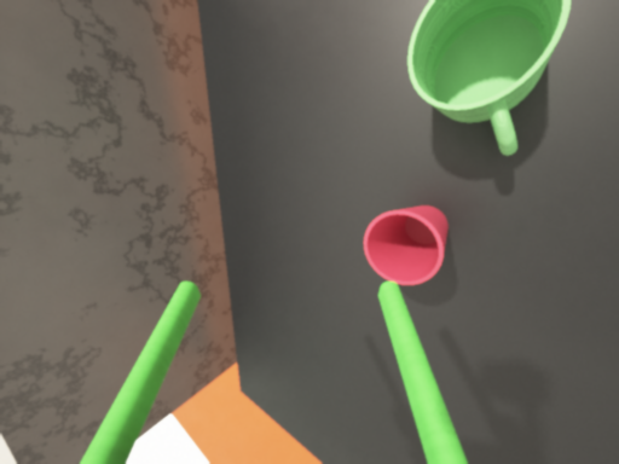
<question>is the cup at (406, 244) closer than 22 centimetres to the camera
[A] Yes [B] No</question>
<answer>B</answer>
<question>Work out how far the mug at (484, 57) is from the camera's viewpoint.
[A] 45.2 centimetres [B] 21.3 centimetres</question>
<answer>B</answer>
<question>How far does the surface at (29, 195) lie from the point of view of this shot?
[A] 37.1 centimetres [B] 23.2 centimetres</question>
<answer>A</answer>
<question>How far does the surface at (457, 331) lie from the point of view of this shot?
[A] 28.6 centimetres [B] 15.1 centimetres</question>
<answer>A</answer>
<question>Report the depth value at the surface at (163, 206).
[A] 22.1 centimetres [B] 34.1 centimetres [C] 81.4 centimetres [D] 52.7 centimetres</question>
<answer>D</answer>
<question>whether the surface at (139, 342) is farther from the viewer than the surface at (3, 91)
[A] Yes [B] No</question>
<answer>A</answer>
<question>please estimate depth for the surface at (0, 199)
[A] 35.0 centimetres [B] 24.1 centimetres [C] 50.9 centimetres [D] 74.0 centimetres</question>
<answer>A</answer>
<question>Please give distance of the cup at (406, 244) from the mug at (484, 57).
[A] 18.5 centimetres [B] 26.9 centimetres</question>
<answer>A</answer>
